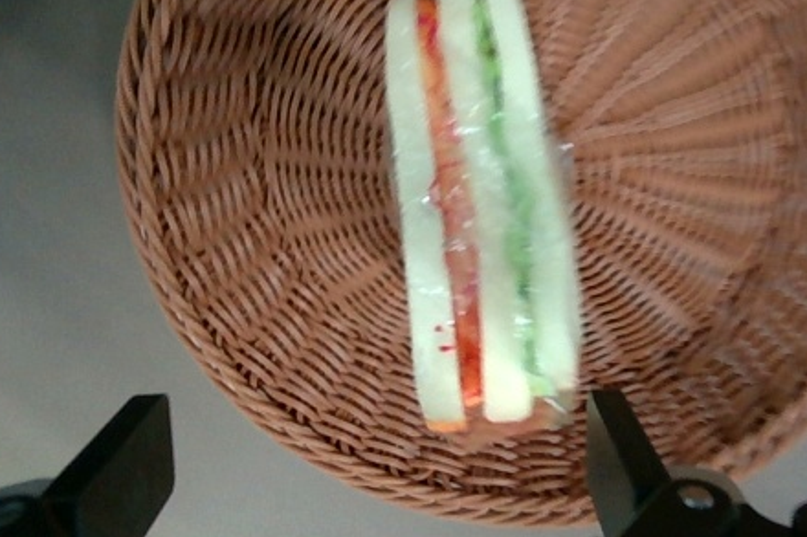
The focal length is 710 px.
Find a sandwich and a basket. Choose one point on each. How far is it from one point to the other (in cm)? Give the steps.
Sandwich: pixel (486, 213), depth ≈ 21.1 cm
Basket: pixel (749, 83), depth ≈ 27.1 cm
Offset in the image plane ≈ 11.1 cm
Depth offset = 27.1 - 21.1 = 6.0 cm
Total distance = sqrt(offset in the image plane^2 + depth offset^2) = sqrt(11.1^2 + 6.0^2) = 12.6 cm
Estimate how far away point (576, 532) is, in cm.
35.6
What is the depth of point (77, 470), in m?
0.12
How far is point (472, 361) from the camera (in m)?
0.20
